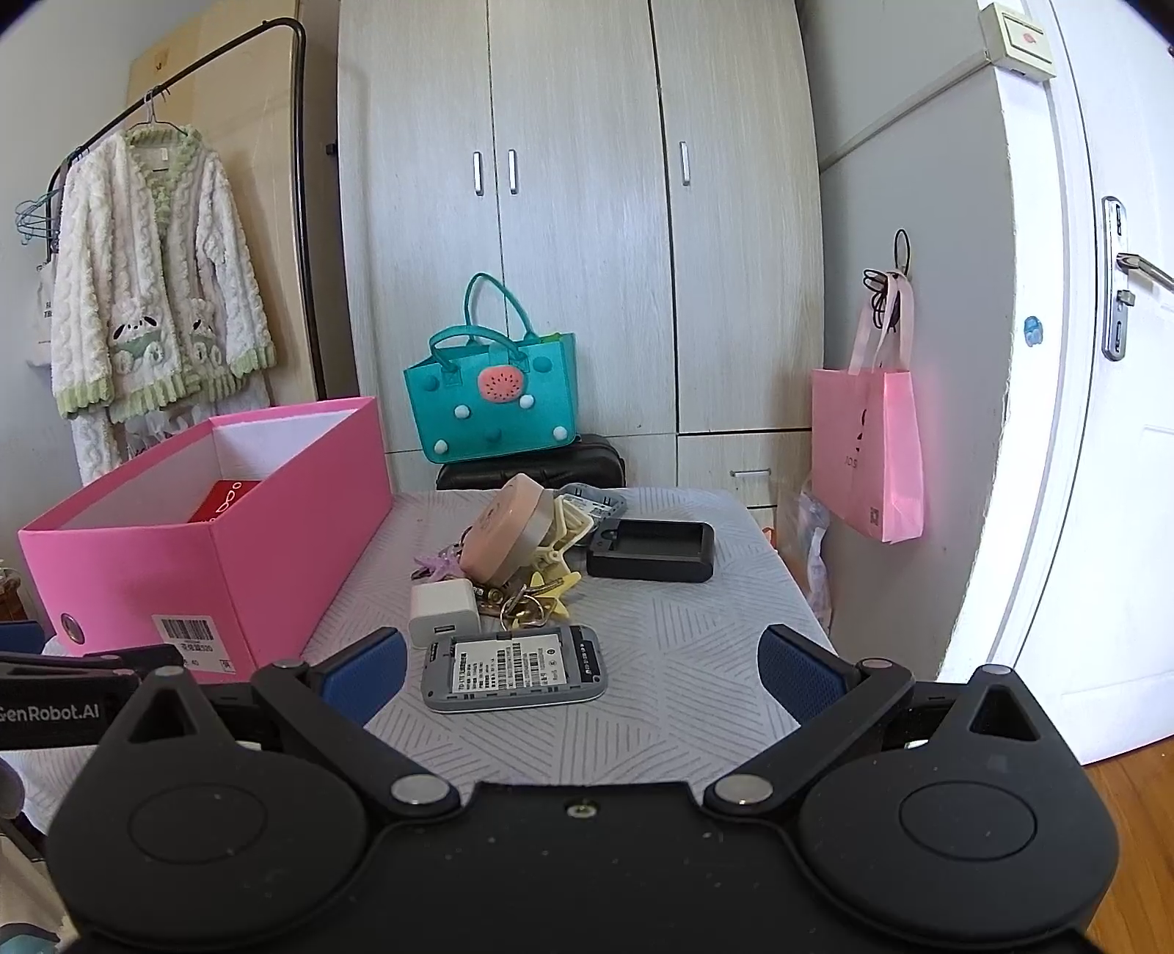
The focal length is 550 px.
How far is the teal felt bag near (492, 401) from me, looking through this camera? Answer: 99.1cm
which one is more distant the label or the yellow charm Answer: the yellow charm
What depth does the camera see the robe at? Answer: 80.9cm
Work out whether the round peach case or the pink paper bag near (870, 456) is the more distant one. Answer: the pink paper bag
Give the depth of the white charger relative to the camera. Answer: 32.3cm
